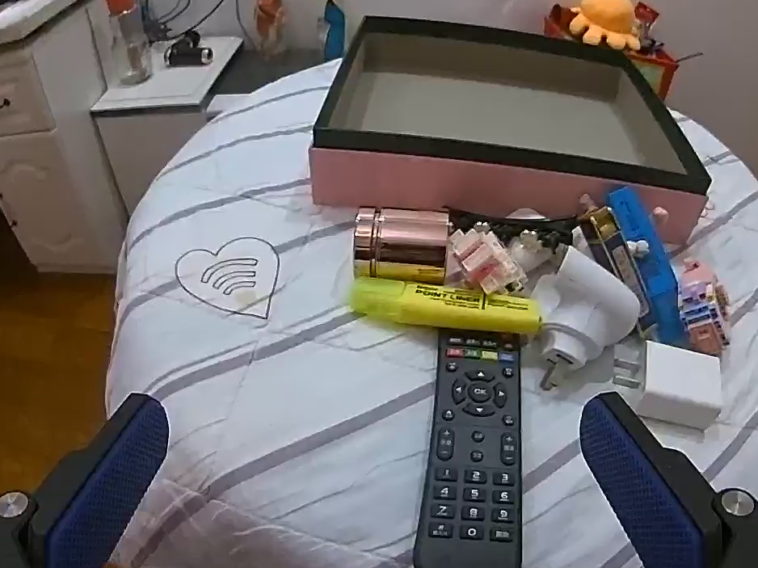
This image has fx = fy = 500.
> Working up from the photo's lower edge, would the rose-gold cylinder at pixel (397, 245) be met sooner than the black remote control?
No
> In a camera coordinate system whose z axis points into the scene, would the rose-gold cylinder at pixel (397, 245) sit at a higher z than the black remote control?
Yes
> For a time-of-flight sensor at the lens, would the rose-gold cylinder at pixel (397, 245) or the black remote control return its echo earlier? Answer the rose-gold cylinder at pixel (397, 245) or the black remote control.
The black remote control
